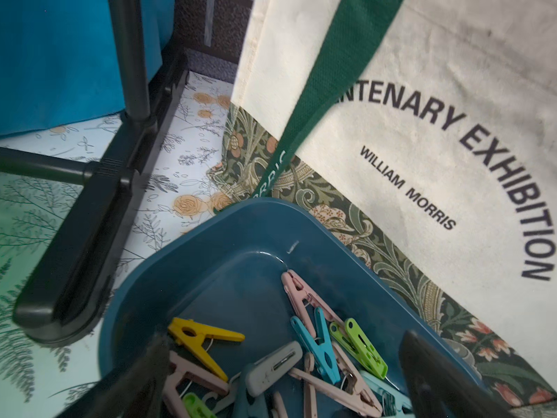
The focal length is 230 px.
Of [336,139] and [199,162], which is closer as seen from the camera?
[336,139]

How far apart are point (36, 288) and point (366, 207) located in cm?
22.3

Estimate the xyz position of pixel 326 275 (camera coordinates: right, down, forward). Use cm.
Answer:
(4.4, 5.6, 21.2)

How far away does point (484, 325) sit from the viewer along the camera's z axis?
16.5 centimetres

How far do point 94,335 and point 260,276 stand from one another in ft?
0.42

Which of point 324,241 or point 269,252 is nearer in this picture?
point 324,241

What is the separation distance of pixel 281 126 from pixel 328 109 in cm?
4.8

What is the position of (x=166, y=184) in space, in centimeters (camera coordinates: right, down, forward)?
(-12.2, -2.5, 25.8)

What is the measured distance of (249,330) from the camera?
0.19 meters

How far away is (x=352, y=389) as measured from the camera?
6.97 inches

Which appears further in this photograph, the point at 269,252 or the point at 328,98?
the point at 269,252

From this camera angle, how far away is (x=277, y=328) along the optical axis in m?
0.20

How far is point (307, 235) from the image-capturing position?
0.686 ft

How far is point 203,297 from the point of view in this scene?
19.7 centimetres

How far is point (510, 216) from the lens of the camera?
13.5 centimetres

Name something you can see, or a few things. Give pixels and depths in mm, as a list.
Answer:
- yellow pin (199, 338): 170 mm
- bag (452, 108): 133 mm
- pink pin (300, 296): 209 mm
- bin (197, 253): 176 mm
- spare clothespins (318, 347): 184 mm

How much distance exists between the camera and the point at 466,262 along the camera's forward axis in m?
0.16

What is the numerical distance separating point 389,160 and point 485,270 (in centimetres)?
9.3
